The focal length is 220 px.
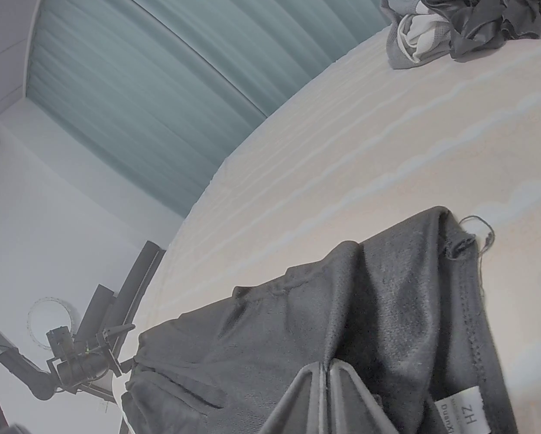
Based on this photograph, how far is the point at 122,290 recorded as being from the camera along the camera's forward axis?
1896mm

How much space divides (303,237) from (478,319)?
0.160m

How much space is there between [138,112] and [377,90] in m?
2.103

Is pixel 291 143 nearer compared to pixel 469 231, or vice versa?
pixel 469 231

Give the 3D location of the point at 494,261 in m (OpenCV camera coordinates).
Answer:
(0.104, 0.018, 0.070)

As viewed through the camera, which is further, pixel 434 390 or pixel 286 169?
pixel 286 169

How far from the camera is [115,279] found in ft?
6.487

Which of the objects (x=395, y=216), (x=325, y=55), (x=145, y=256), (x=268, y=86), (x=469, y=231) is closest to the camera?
(x=469, y=231)

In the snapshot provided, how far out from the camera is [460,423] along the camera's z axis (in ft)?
0.137

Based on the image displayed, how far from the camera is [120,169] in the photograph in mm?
2252

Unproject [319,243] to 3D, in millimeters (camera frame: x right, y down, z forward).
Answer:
(41, 22, 186)

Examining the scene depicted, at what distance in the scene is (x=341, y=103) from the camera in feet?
1.290

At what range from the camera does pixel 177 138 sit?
193.0cm

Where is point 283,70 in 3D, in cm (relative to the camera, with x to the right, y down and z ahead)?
(4.4, -95.2, 135.2)

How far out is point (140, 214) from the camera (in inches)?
88.72

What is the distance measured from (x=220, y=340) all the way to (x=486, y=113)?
0.310 m

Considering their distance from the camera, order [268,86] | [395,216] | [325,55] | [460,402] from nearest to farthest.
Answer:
[460,402] < [395,216] < [325,55] < [268,86]

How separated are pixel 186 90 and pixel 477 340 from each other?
1990 millimetres

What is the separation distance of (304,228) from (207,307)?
0.157 m

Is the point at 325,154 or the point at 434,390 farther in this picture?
the point at 325,154

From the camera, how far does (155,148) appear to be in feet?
6.691

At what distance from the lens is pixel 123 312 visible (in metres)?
1.808

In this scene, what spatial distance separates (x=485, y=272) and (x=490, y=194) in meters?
0.050
